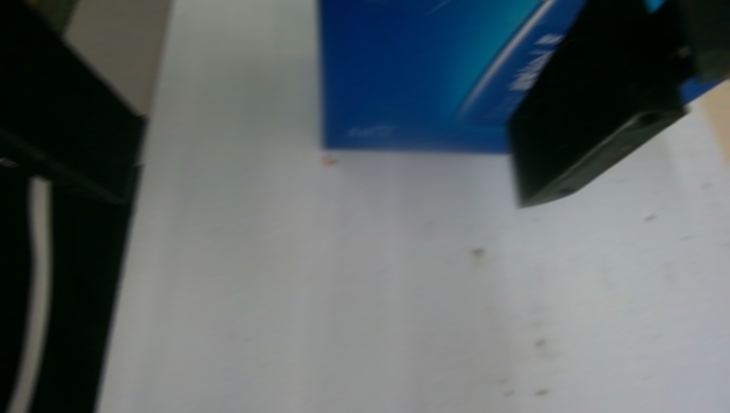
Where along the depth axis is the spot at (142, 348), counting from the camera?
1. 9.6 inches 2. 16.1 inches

1

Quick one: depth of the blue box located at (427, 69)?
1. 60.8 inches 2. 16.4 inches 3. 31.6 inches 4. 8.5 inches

4

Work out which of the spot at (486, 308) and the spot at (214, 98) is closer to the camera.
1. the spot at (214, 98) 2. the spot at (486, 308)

2

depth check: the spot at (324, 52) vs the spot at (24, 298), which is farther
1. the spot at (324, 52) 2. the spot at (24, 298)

2

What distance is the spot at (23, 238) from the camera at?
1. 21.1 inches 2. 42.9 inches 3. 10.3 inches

3

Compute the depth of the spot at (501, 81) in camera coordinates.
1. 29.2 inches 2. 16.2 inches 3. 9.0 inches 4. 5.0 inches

3

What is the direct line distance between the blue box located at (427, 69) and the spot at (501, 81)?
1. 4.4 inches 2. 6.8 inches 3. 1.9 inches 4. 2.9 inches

3

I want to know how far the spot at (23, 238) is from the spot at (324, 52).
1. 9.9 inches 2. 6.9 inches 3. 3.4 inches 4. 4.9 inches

1

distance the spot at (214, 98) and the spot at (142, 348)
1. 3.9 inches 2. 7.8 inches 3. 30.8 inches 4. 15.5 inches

2

